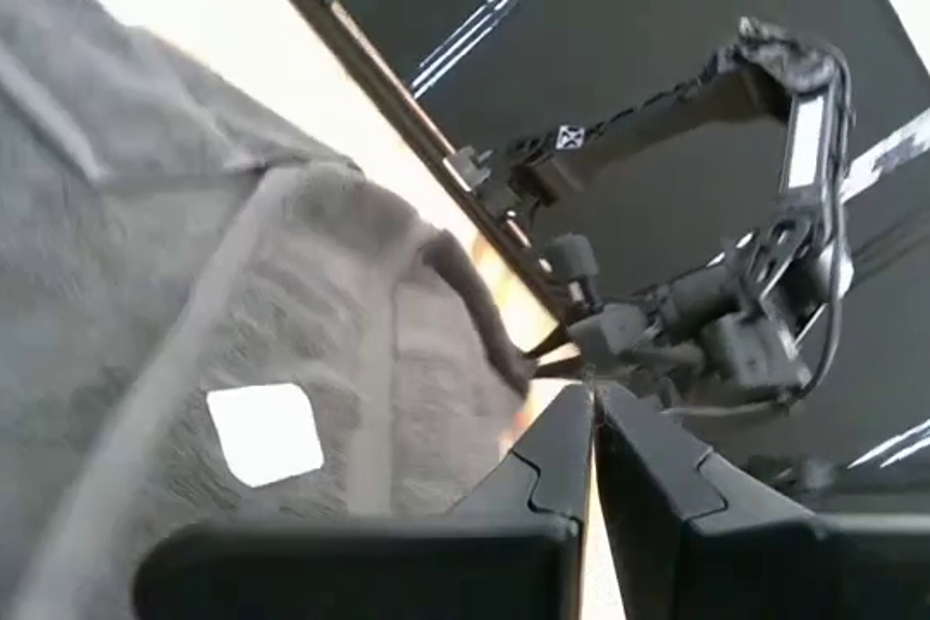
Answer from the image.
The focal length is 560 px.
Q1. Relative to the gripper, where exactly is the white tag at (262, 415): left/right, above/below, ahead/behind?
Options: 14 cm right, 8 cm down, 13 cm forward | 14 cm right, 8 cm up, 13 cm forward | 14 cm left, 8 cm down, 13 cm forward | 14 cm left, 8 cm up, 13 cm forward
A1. 14 cm left, 8 cm down, 13 cm forward

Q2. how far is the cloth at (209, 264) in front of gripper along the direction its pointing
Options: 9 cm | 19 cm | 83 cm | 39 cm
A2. 19 cm

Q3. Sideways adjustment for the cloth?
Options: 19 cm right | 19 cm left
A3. 19 cm left

